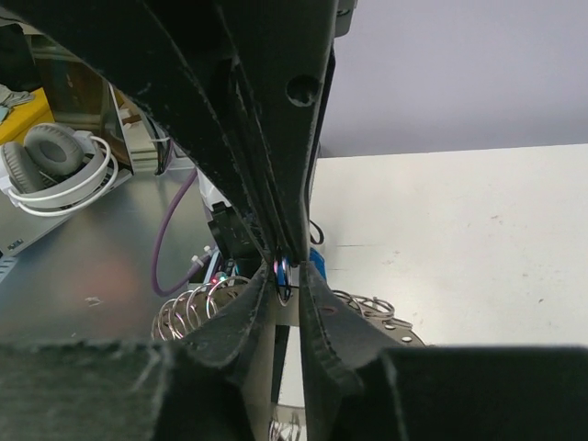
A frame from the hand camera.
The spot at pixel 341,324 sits 8.7 centimeters from the camera.
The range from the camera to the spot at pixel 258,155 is 10.7 centimeters.
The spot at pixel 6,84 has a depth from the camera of 242.9 centimeters.
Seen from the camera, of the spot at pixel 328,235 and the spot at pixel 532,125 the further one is the spot at pixel 532,125.
